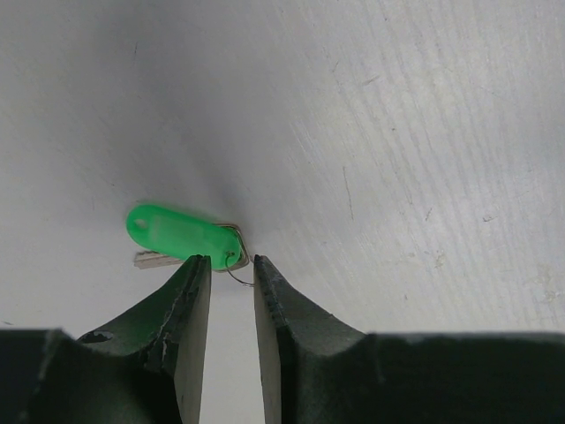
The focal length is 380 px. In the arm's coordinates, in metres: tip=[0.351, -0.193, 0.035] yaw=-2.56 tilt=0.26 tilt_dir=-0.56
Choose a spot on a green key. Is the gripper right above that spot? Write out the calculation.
Green key: at (168, 231)
Spot straight below the gripper: (233, 244)
Offset right in the image: about -0.027 m
Offset up in the image: about 0.004 m
Image right, in the arm's axes = (cos(yaw), sin(yaw)) = (cos(-2.56), sin(-2.56)) = (-0.836, -0.549)
Image up, in the arm's axes = (-sin(yaw), cos(yaw)) = (0.549, -0.836)
Move = offset right * image right + offset up * image up = -0.027 * (-0.836, -0.549) + 0.004 * (0.549, -0.836) = (0.025, 0.011) m
Goal = tip + move = (0.351, -0.193) + (0.025, 0.011) = (0.376, -0.182) m
Distance to move = sqrt(0.025^2 + 0.011^2) = 0.027 m
Lined up (within 0.02 m)? 0.027 >= 0.02, so no
